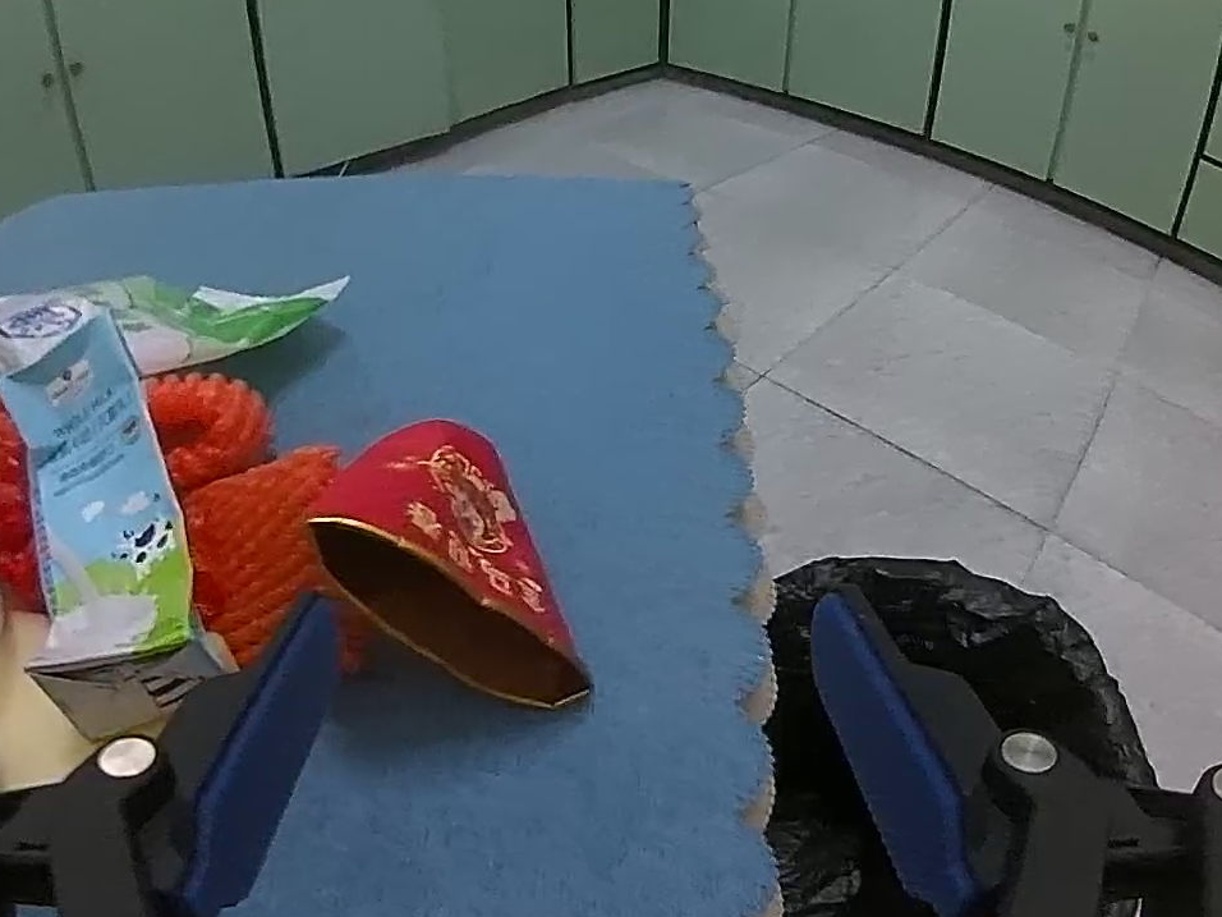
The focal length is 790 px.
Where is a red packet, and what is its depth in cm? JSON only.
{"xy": [449, 542], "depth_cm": 19.9}
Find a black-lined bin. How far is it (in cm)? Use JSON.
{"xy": [960, 645], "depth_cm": 48.5}
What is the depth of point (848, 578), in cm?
50.7
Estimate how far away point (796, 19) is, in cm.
204.6
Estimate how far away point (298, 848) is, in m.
0.181
